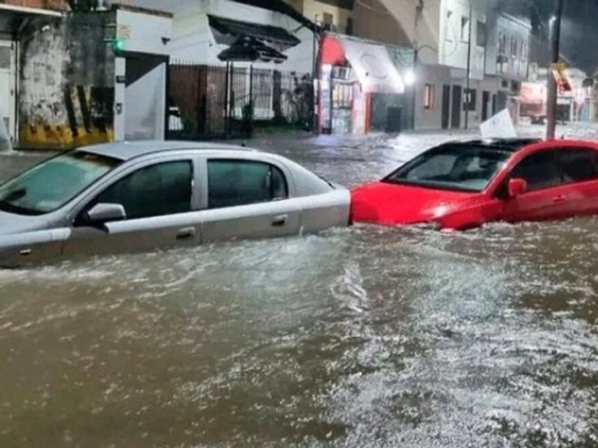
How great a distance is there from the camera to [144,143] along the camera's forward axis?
8495 mm

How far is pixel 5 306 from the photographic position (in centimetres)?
680

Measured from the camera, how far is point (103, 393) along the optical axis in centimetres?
524

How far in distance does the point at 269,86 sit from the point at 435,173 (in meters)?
22.4

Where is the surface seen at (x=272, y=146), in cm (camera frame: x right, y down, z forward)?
(-72, -211, 2695)

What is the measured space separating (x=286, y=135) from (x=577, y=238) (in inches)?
897

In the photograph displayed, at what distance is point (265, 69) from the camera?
106 ft

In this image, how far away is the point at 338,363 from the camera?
594 cm

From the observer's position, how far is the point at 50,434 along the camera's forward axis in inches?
183

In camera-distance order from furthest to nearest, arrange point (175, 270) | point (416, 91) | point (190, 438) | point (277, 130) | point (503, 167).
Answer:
point (416, 91), point (277, 130), point (503, 167), point (175, 270), point (190, 438)

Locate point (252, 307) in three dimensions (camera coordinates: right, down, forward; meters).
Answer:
(-0.34, 0.61, 7.22)

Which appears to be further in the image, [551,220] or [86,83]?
[86,83]

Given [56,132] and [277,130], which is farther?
[277,130]

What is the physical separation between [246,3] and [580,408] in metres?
27.8

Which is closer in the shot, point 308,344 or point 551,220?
point 308,344

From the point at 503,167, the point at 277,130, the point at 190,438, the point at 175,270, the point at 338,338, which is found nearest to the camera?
the point at 190,438

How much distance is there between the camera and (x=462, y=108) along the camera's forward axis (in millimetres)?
53979

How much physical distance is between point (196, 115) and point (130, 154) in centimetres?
2138

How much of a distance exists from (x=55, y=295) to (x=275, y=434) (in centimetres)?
292

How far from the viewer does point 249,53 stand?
28.7 m

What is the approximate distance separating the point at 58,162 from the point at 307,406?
400 cm

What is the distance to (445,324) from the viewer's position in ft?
22.7

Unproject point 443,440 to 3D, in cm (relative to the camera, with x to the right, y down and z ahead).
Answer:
(68, 102, 465)
